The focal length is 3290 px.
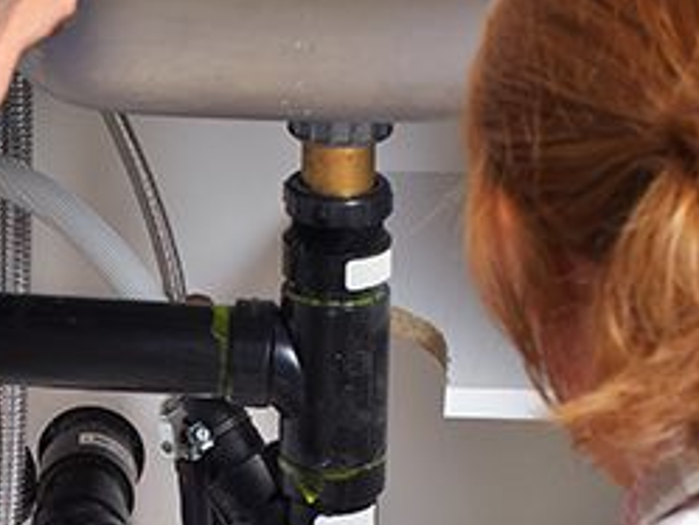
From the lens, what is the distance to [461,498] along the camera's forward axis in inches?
84.3

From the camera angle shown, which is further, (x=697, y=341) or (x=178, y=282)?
(x=178, y=282)

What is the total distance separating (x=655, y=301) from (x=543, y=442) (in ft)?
3.66

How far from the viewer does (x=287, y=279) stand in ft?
5.54

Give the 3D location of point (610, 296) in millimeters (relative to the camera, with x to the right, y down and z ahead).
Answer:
(80, 10, 1035)

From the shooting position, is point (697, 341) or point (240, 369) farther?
point (240, 369)

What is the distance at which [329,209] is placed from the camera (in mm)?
1653

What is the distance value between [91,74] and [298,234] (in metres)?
0.14

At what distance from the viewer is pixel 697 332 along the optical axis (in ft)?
3.34

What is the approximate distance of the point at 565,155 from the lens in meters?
1.05

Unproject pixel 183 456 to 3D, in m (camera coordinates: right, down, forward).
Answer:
(-0.09, 0.10, 1.78)

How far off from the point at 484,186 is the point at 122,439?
912 mm

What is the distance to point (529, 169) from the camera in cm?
106

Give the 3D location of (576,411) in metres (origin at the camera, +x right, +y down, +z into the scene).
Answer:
(0.07, 0.05, 1.05)

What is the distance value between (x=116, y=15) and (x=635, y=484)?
0.54 meters

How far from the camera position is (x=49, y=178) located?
1.80 metres

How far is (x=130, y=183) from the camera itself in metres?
1.98

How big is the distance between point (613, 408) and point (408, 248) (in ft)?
2.91

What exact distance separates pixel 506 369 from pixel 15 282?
0.28 meters

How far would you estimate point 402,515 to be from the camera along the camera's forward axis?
84.2 inches
